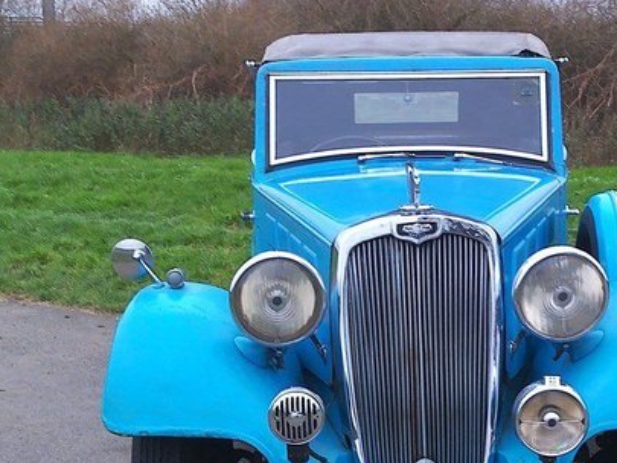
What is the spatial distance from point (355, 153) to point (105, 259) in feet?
18.0

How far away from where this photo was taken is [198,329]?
12.6ft

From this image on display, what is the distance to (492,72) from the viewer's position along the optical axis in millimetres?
5075

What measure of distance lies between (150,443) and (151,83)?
18.4 metres

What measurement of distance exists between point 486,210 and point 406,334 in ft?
2.82

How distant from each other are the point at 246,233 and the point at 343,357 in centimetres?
700

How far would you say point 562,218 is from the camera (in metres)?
4.78

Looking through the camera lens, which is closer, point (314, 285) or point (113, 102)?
point (314, 285)

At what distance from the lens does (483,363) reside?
3.57 meters

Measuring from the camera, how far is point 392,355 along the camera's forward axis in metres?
3.57

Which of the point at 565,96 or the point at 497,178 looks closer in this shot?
the point at 497,178

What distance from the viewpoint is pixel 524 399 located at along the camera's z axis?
11.0 ft

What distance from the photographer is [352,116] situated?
505cm

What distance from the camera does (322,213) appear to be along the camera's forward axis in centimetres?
429

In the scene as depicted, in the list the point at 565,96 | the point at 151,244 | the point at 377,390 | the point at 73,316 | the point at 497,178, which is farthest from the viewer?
the point at 565,96

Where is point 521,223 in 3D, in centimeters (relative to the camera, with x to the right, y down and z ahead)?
(81, -3, 418)

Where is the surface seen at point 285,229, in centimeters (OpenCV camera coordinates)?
(-9, -1, 453)

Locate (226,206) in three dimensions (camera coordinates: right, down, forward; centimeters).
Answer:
(-84, -25, 1163)

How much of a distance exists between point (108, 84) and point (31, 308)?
14.5 m

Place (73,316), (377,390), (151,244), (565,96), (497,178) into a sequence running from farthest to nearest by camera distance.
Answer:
(565,96)
(151,244)
(73,316)
(497,178)
(377,390)

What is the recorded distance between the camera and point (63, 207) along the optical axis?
40.3 ft

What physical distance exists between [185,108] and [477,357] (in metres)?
14.7

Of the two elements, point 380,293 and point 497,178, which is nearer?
point 380,293
